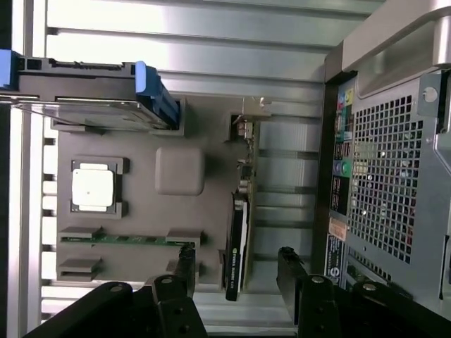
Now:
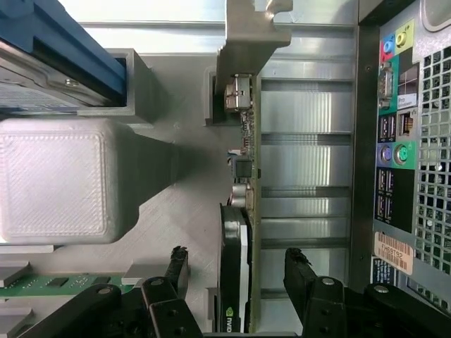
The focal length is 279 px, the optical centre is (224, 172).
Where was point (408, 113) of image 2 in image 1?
[348, 143]
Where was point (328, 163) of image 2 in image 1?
[302, 171]
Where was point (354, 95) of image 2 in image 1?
[320, 127]
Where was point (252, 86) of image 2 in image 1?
[254, 126]
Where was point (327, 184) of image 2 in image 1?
[301, 185]
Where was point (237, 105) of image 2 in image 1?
[245, 137]
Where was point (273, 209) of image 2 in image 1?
[265, 200]
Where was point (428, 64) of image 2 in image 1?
[358, 116]
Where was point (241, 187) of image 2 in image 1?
[245, 181]
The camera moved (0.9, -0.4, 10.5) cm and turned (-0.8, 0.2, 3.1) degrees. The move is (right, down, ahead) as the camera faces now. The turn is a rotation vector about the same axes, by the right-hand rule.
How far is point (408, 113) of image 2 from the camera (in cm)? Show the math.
Same point in image 1: (348, 143)
Lens distortion: small
Corrected for the turn = (348, 143) rotated by (0.8, -0.2, -3.1) degrees = (345, 132)
Disparity in x = 345 - 408 = -63 px
Pixels from centre = 345 - 224 = 121 px
Depth = (focal length × move right - pixels from centre × move ahead) / disparity = (279 × 0.9 - 121 × 10.5) / (-63) = (251.1 - 1270.5) / (-63) = -1019.4 / (-63) = 16.2 cm
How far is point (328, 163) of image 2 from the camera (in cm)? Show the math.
Same point in image 1: (302, 171)
Lens distortion: small
Corrected for the turn = (302, 171) rotated by (0.8, -0.2, -3.1) degrees = (301, 163)
Disparity in x = 301 - 328 = -27 px
Pixels from centre = 301 - 224 = 77 px
Depth = (focal length × move right - pixels from centre × move ahead) / disparity = (279 × 0.9 - 77 × 10.5) / (-27) = (251.1 - 808.5) / (-27) = -557.4 / (-27) = 20.6 cm
